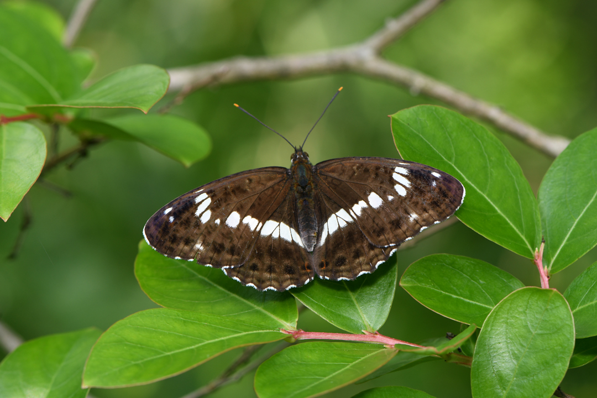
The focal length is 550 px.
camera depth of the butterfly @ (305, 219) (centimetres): 12.2
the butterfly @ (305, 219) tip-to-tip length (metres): 0.067
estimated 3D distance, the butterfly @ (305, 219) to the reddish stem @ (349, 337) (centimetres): 3.8
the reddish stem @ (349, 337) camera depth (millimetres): 89
